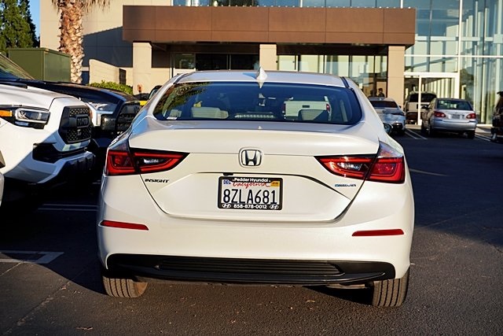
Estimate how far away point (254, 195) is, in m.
3.813
